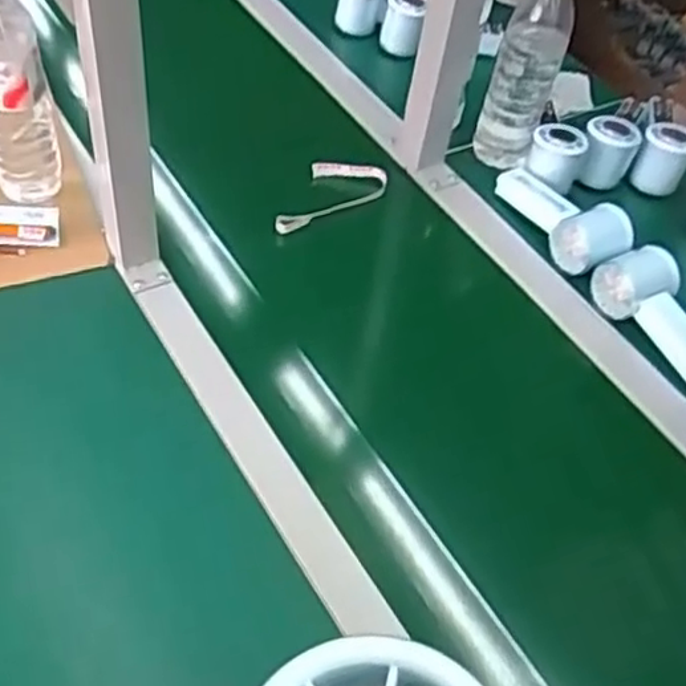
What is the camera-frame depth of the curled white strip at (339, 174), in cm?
85.3
